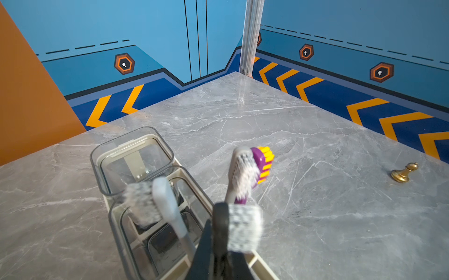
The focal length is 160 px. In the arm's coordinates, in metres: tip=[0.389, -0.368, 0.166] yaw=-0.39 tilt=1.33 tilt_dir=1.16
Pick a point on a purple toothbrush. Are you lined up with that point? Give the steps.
Purple toothbrush: at (258, 159)
Going straight down, the gripper lands at: (220, 225)
Offset right in the picture ≈ 0.018 m
Offset up in the picture ≈ 0.017 m
Picture right, in the arm's axes = (cos(yaw), sin(yaw)) = (cos(-0.39), sin(-0.39)) = (0.925, -0.380)
Picture up, in the arm's axes = (-sin(yaw), cos(yaw)) = (0.380, 0.925)
Move = offset right · picture right + offset up · picture up = 0.018 · (0.925, -0.380) + 0.017 · (0.380, 0.925) = (0.023, 0.009) m
Target = tip + move = (0.389, -0.368) + (0.023, 0.009) = (0.412, -0.359) m
Distance to move = √(0.023² + 0.009²) = 0.025 m
Lined up (within 0.02 m)? 0.025 ≥ 0.02, so no
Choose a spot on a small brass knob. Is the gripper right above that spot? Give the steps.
Small brass knob: at (403, 173)
Going straight down, the gripper lands at: (220, 225)
Offset right in the picture ≈ 0.349 m
Offset up in the picture ≈ 0.140 m
Picture right, in the arm's axes = (cos(yaw), sin(yaw)) = (cos(-0.39), sin(-0.39)) = (0.925, -0.380)
Picture up, in the arm's axes = (-sin(yaw), cos(yaw)) = (0.380, 0.925)
Move = offset right · picture right + offset up · picture up = 0.349 · (0.925, -0.380) + 0.140 · (0.380, 0.925) = (0.376, -0.003) m
Target = tip + move = (0.389, -0.368) + (0.376, -0.003) = (0.765, -0.371) m
Distance to move = √(0.376² + (-0.003)²) = 0.376 m
Lined up (within 0.02 m)? 0.376 ≥ 0.02, so no
